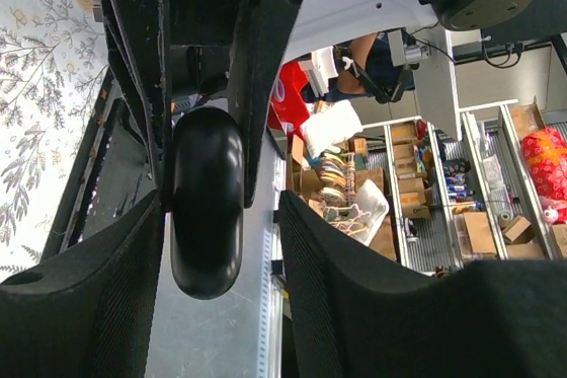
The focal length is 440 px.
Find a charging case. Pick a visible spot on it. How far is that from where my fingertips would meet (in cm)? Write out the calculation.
Where the fingertips would meet: at (223, 194), depth ~ 14.9 cm
Charging case: at (207, 226), depth ~ 13.9 cm
Ahead = object depth - fingertip depth = 13.9 - 14.9 = -1.0 cm
Right of the fingertips ~ -0.5 cm
Down from the fingertips ~ 0.9 cm
Total distance = sqrt(ahead**2 + right**2 + down**2) = sqrt((-1.0)**2 + (-0.5)**2 + 0.9**2) = 1.4 cm
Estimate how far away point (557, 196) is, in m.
3.369
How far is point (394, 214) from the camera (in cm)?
382.5
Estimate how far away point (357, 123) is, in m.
3.595
